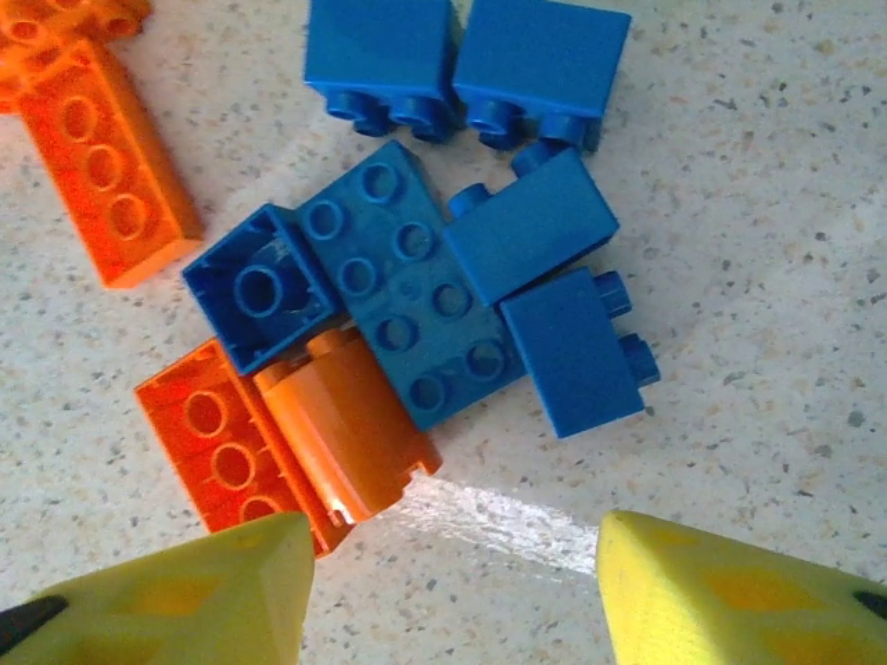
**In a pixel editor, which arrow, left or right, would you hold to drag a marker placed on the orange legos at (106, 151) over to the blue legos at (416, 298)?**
Right.

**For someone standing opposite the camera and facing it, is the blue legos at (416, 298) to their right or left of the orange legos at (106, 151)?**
Left.

